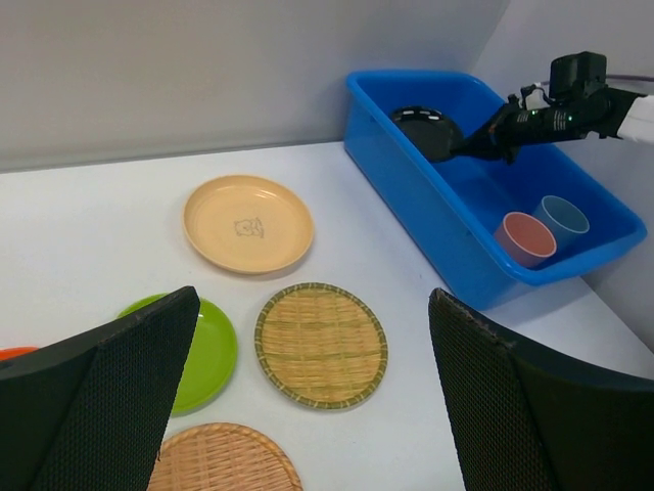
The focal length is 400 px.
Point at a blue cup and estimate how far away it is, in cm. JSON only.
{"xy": [562, 217], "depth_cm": 68.8}
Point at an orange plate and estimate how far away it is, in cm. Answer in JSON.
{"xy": [248, 224], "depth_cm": 63.2}
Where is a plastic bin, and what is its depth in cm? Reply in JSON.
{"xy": [451, 205], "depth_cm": 58.5}
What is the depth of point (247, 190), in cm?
67.1
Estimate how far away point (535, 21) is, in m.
0.79
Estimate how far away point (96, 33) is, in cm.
51.6
